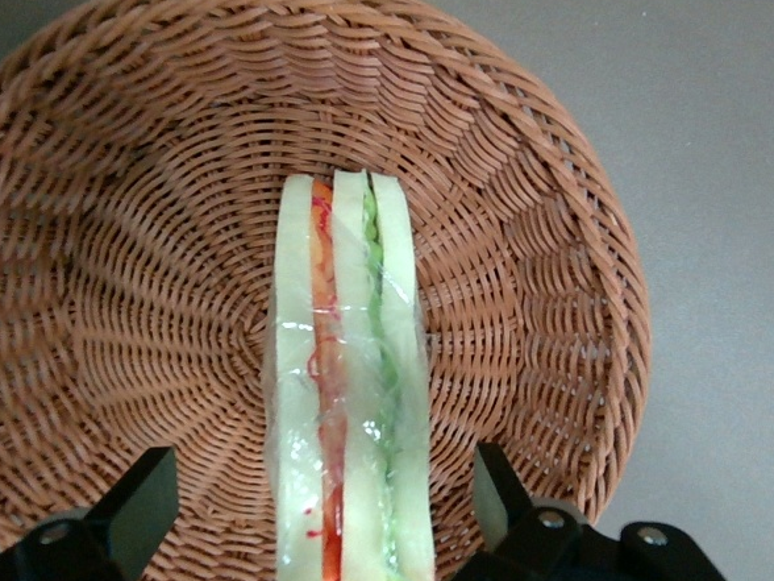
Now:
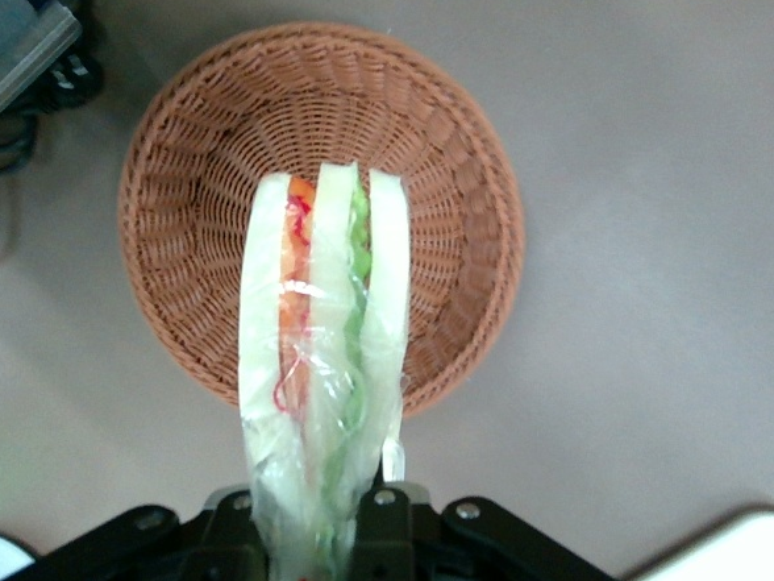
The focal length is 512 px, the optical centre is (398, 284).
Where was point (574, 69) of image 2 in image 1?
[691, 42]
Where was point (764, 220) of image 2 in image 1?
out of view
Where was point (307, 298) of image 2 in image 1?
moved
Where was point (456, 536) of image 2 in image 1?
on the gripper
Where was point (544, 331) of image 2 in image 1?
[653, 462]
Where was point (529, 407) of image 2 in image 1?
hidden
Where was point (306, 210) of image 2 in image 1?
moved
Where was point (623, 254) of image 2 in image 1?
out of view
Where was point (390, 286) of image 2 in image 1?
moved
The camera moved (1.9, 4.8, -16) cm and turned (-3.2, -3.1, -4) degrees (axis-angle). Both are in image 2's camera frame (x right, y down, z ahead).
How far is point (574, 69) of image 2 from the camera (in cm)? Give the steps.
Match in image 1: (691, 42)
Lens distortion: small
Without the rotation = (691, 42) rotated by (3.2, 3.1, 4) degrees = (757, 20)
Parallax in x = 757 - 574 = 183 px
Pixels from centre = 757 - 398 = 359 px
Depth = (focal length × move right - pixels from centre × move ahead) / parallax = (512 × 1.9 - 359 × (-16)) / 183 = (972.8 - (-5744)) / 183 = 6716.8 / 183 = 36.7 cm
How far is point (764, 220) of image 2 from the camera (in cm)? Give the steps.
Match in image 1: out of view, so can't triangulate
Estimated depth ≈ 38.0 cm
